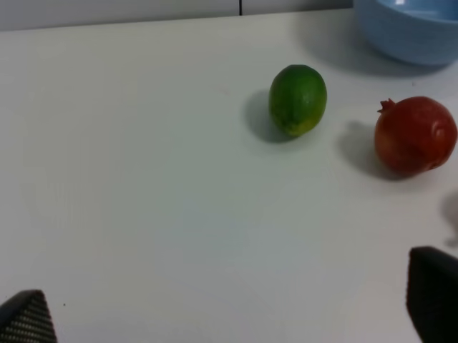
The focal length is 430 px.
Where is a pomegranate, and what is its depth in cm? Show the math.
Location: (415, 135)
Endpoints: (416, 97), (416, 174)
Size in the image = 174 - 97 = 77 px
Actual size ≈ 7.3 cm
Distance from the camera = focal length · actual size / size in the image = 430 · 7.3 / 77 = 40.8 cm
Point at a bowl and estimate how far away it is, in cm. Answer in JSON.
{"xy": [401, 38], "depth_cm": 50.9}
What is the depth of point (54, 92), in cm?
54.3
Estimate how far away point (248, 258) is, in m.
0.387
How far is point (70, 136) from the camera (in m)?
0.493
